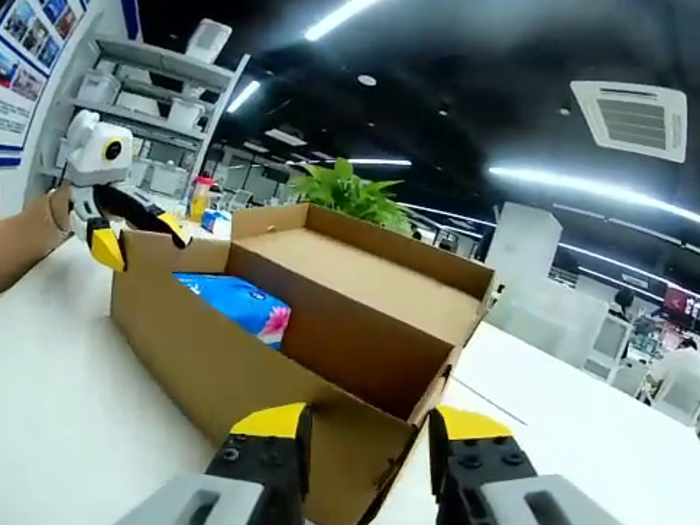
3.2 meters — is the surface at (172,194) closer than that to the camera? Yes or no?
Yes.
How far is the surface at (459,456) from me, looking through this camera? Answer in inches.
2.8 inches.
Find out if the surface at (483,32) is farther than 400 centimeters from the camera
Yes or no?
No.
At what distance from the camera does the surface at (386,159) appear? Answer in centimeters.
528.2 centimeters.
